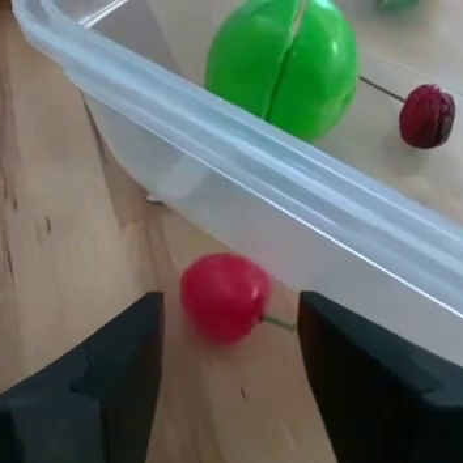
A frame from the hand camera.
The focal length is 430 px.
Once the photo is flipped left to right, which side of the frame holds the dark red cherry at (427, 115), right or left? Left
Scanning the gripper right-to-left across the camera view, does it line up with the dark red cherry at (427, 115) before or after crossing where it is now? Before
